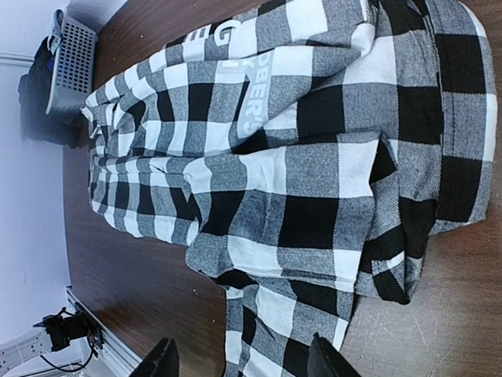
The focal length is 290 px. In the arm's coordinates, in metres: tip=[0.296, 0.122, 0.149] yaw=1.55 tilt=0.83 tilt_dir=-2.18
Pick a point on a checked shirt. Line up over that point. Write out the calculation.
Checked shirt: pixel (303, 169)
Where the gripper would land: (356, 282)
Error right in the picture ≈ -0.040 m
Error up in the picture ≈ 0.077 m
Picture right, in the arm's axes = (cos(yaw), sin(yaw)) = (cos(1.55), sin(1.55)) = (0.021, 1.000)
Picture up, in the arm's axes = (-sin(yaw), cos(yaw)) = (-1.000, 0.021)
Move = error right × picture right + error up × picture up = -0.040 × (0.021, 1.000) + 0.077 × (-1.000, 0.021) = (-0.078, -0.038) m
Target = tip + move = (0.296, 0.122) + (-0.078, -0.038) = (0.218, 0.084) m
Distance to move = √((-0.078)² + (-0.038)²) = 0.087 m
Lined up before the move (within 0.02 m)? 0.087 ≥ 0.02, so no
